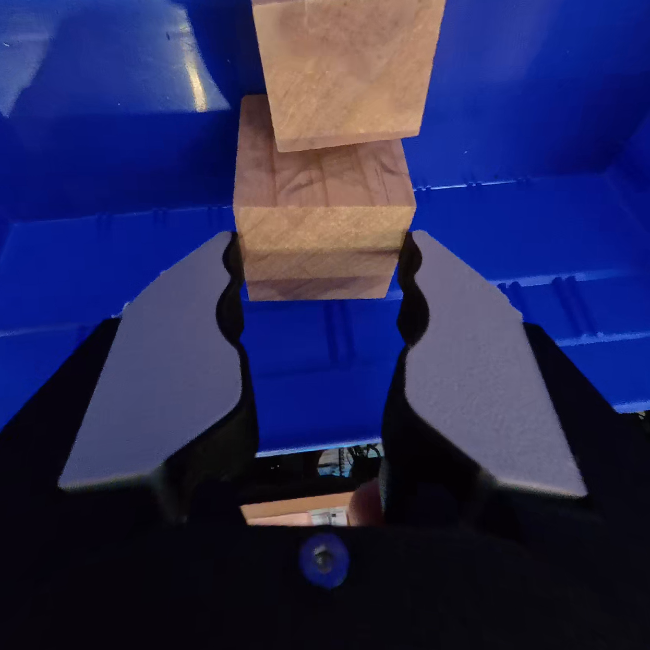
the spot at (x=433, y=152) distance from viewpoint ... 164 millimeters
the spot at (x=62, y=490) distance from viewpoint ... 63 millimeters
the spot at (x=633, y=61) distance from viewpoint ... 137 millimeters
